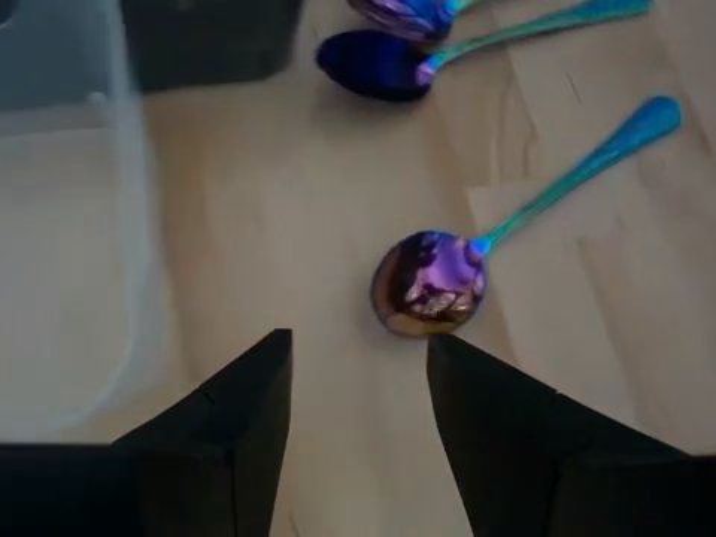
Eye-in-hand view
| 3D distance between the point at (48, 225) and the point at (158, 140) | 5.9 cm |
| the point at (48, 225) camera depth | 19.1 cm |
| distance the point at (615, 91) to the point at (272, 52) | 17.6 cm |
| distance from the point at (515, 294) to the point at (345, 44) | 13.2 cm |
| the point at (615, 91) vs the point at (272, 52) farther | the point at (615, 91) |
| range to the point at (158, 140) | 20.9 cm |
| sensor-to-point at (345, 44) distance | 21.0 cm |
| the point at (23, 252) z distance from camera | 18.6 cm |
